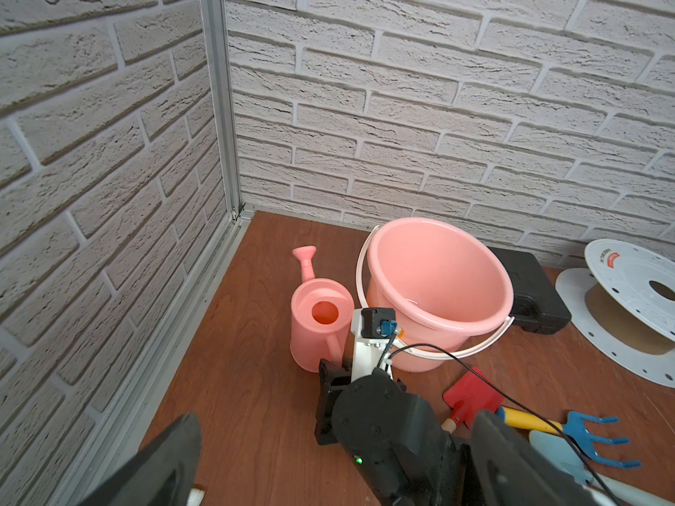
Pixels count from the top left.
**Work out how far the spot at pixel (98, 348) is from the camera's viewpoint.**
38.3 centimeters.

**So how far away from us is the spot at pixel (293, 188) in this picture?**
Close to 75.9 centimeters.

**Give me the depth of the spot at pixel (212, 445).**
Roughly 37.9 centimeters.

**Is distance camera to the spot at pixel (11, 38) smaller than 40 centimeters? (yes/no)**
yes

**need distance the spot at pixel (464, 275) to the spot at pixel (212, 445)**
The distance is about 45.7 centimeters.

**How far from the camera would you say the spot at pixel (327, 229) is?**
That's 70.5 centimeters.

